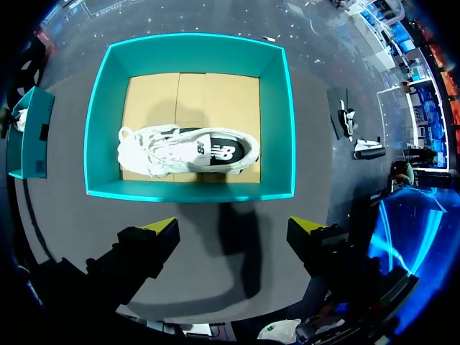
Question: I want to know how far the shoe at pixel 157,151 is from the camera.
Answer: 24.6 cm

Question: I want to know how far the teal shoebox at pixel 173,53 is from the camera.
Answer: 24.2 cm

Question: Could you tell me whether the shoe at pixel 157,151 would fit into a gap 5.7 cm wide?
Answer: No

